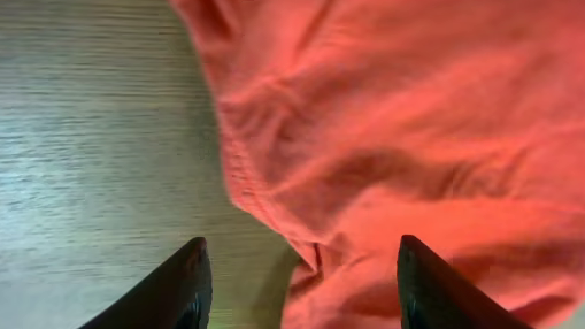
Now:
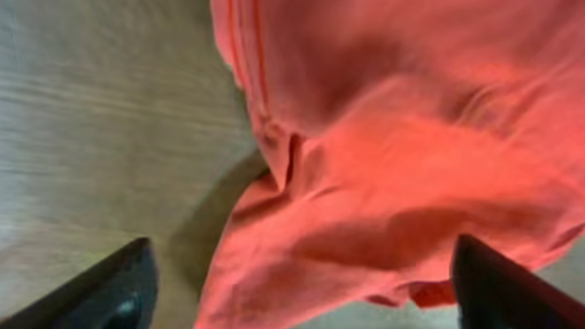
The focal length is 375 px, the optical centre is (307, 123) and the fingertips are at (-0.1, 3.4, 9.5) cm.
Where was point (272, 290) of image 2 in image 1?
out of view
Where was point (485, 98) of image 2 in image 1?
[471, 169]
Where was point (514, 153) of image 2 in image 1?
[520, 203]
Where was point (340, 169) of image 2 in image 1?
[362, 244]
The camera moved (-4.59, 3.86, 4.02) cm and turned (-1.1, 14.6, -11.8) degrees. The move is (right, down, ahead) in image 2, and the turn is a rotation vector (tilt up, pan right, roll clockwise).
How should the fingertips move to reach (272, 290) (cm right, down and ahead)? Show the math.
Same point in image 1: out of view, so can't triangulate
Depth ≈ 17.5 cm
Right of the camera = (x - centre x) · depth / focal length = (272 - 307) · 17.5 / 375 = -1.6 cm
Down from the camera = (y - centre y) · depth / focal length = (290 - 123) · 17.5 / 375 = 7.8 cm
Offset = (right, down, depth) - fingertips = (-1.6, 7.8, 17.5) - (-0.1, 3.4, 9.5) = (-1.5, 4.4, 8.0) cm
Is that point where the fingertips would close? no
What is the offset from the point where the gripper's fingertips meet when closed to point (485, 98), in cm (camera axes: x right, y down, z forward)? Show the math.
Same point in image 1: (471, 169)
Lens distortion: small
Corrected for the turn = (471, 169) rotated by (1.1, -14.6, 11.8) degrees = (356, 180)
Disparity in x = 356 - 485 = -129 px
Pixels from centre = 356 - 307 = 49 px
Depth = (focal length · move right - pixels from centre · move ahead) / disparity = (375 · (-4.59) - 49 · 4.02) / (-129) = (-1721.25 - 196.98) / (-129) = -1918.23 / (-129) = 14.9 cm
Right of the camera = (x - centre x) · depth / focal length = (485 - 307) · 14.9 / 375 = 7.1 cm
Down from the camera = (y - centre y) · depth / focal length = (98 - 123) · 14.9 / 375 = -1.0 cm
Offset = (right, down, depth) - fingertips = (7.1, -1.0, 14.9) - (-0.1, 3.4, 9.5) = (7.2, -4.4, 5.4) cm
Is that point where the fingertips would close? no
